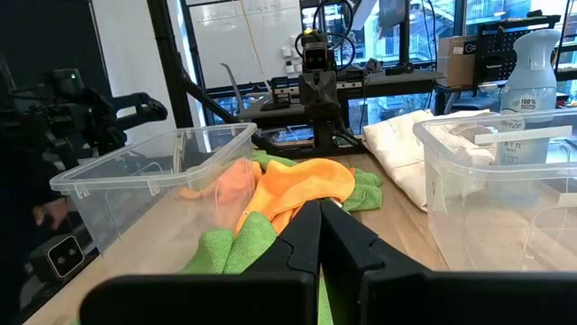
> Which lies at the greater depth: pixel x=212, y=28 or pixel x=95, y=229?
pixel x=212, y=28
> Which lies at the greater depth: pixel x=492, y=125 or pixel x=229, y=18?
pixel x=229, y=18
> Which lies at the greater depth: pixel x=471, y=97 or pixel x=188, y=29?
pixel x=188, y=29
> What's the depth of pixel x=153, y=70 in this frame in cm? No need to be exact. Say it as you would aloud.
two hundred eighty-six centimetres
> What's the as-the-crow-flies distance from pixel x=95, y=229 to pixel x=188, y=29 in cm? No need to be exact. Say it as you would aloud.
three hundred thirty-eight centimetres
